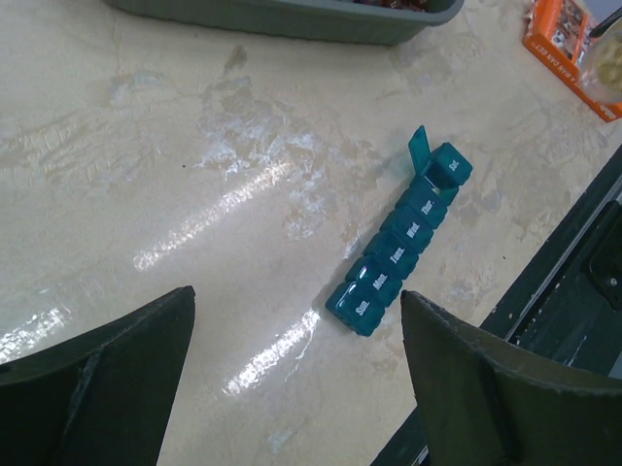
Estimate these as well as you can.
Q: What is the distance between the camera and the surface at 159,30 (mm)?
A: Around 297 millimetres.
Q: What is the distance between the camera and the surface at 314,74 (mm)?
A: Around 346 millimetres.
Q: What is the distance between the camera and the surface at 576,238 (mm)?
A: Around 451 millimetres.
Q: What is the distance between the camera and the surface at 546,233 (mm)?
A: Around 430 millimetres.
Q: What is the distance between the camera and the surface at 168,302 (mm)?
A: Around 122 millimetres.
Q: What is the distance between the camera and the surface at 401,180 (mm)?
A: Around 362 millimetres.
